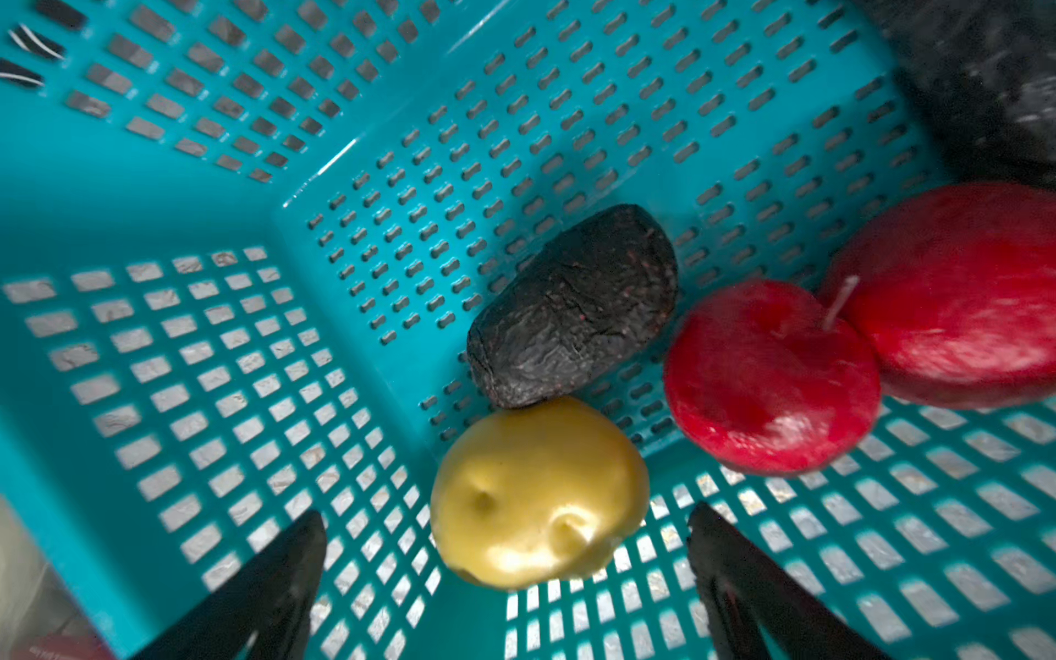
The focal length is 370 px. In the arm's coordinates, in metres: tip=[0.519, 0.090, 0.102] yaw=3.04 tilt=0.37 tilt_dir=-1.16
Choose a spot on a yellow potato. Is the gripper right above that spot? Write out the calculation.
Yellow potato: pixel (540, 489)
Where the gripper would land: (525, 457)
Error right in the picture ≈ 0.006 m
Error up in the picture ≈ -0.007 m
Picture right, in the arm's axes = (cos(yaw), sin(yaw)) = (cos(3.04), sin(3.04)) = (-0.995, 0.101)
Picture up, in the arm's axes = (-sin(yaw), cos(yaw)) = (-0.101, -0.995)
Move = error right × picture right + error up × picture up = 0.006 × (-0.995, 0.101) + (-0.007) × (-0.101, -0.995) = (-0.005, 0.008) m
New position = tip + move = (0.519, 0.090) + (-0.005, 0.008) = (0.514, 0.098) m
Distance to move = √((-0.005)² + 0.008²) = 0.009 m
Lined up (within 0.02 m)? 0.009 < 0.02, so yes
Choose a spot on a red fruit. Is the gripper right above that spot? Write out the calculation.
Red fruit: pixel (771, 383)
Where the gripper would land: (525, 457)
Error right in the picture ≈ 0.072 m
Error up in the picture ≈ 0.031 m
Picture right, in the arm's axes = (cos(yaw), sin(yaw)) = (cos(3.04), sin(3.04)) = (-0.995, 0.101)
Picture up, in the arm's axes = (-sin(yaw), cos(yaw)) = (-0.101, -0.995)
Move = error right × picture right + error up × picture up = 0.072 × (-0.995, 0.101) + 0.031 × (-0.101, -0.995) = (-0.075, -0.024) m
New position = tip + move = (0.519, 0.090) + (-0.075, -0.024) = (0.444, 0.066) m
Distance to move = √((-0.075)² + (-0.024)²) = 0.079 m
Lined up (within 0.02 m)? 0.079 ≥ 0.02, so no
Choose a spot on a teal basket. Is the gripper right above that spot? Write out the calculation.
Teal basket: pixel (284, 180)
Where the gripper would land: (525, 457)
Error right in the picture ≈ -0.114 m
Error up in the picture ≈ 0.099 m
Picture right, in the arm's axes = (cos(yaw), sin(yaw)) = (cos(3.04), sin(3.04)) = (-0.995, 0.101)
Picture up, in the arm's axes = (-sin(yaw), cos(yaw)) = (-0.101, -0.995)
Move = error right × picture right + error up × picture up = -0.114 × (-0.995, 0.101) + 0.099 × (-0.101, -0.995) = (0.103, -0.110) m
New position = tip + move = (0.519, 0.090) + (0.103, -0.110) = (0.622, -0.020) m
Distance to move = √(0.103² + (-0.110)²) = 0.151 m
Lined up (within 0.02 m)? 0.151 ≥ 0.02, so no
